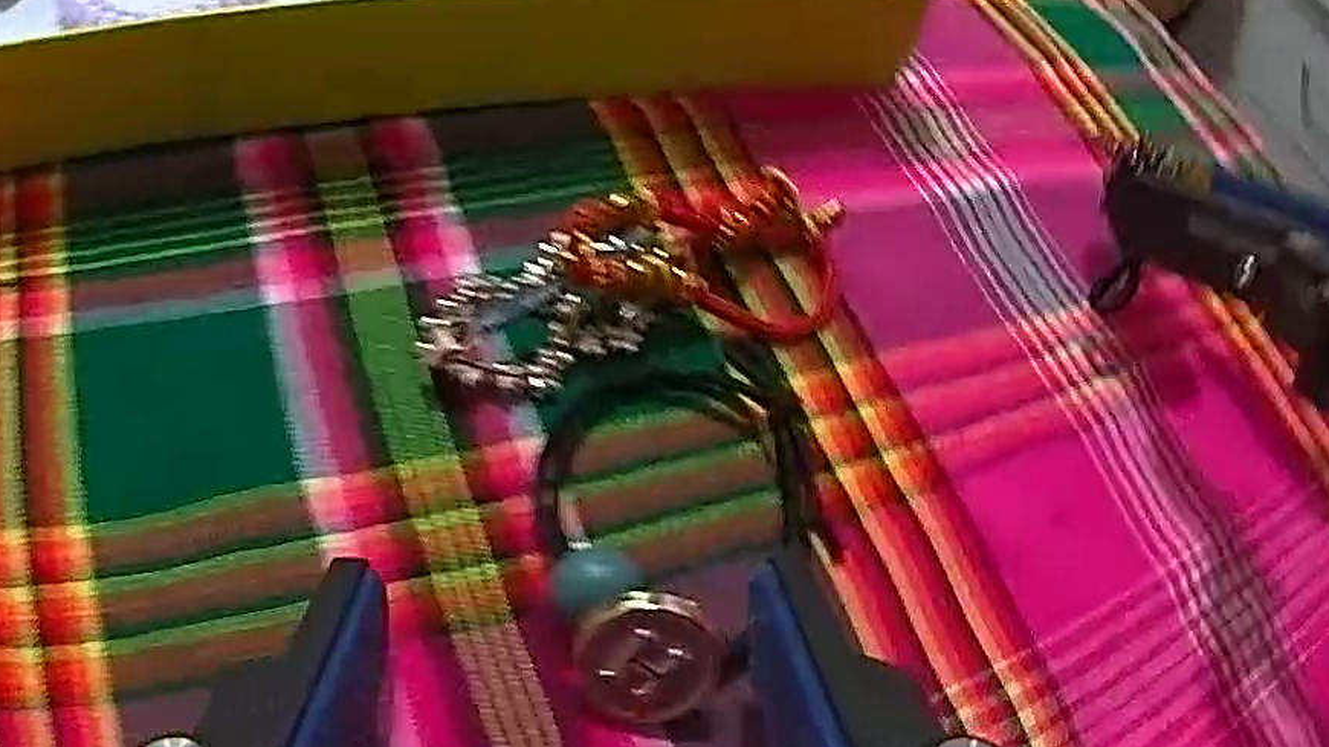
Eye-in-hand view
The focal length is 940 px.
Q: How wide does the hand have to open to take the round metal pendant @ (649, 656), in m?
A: 0.020m
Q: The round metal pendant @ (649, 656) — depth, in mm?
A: 124mm
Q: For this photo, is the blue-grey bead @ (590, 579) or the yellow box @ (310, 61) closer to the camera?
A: The blue-grey bead
